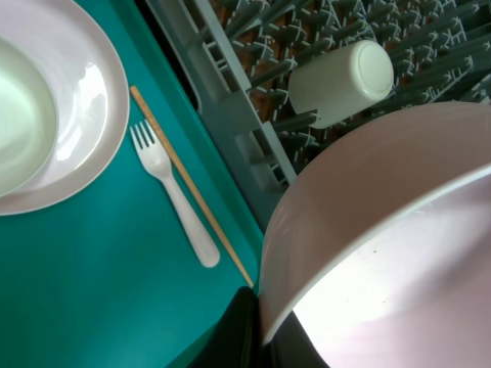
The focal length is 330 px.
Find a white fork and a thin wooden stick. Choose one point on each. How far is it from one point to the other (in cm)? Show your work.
White fork: pixel (150, 149), depth ≈ 31.4 cm
Thin wooden stick: pixel (134, 91), depth ≈ 30.7 cm
Offset across the image ≈ 5.5 cm
Depth offset = 31.4 − 30.7 = 0.7 cm
Distance = √(offset across the image² + depth offset²) = √(5.5² + 0.7²) = 5.5 cm
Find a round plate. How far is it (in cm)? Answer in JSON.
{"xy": [48, 27], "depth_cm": 27.1}
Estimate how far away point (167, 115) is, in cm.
32.7
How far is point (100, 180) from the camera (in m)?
0.298
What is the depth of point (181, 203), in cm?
32.7
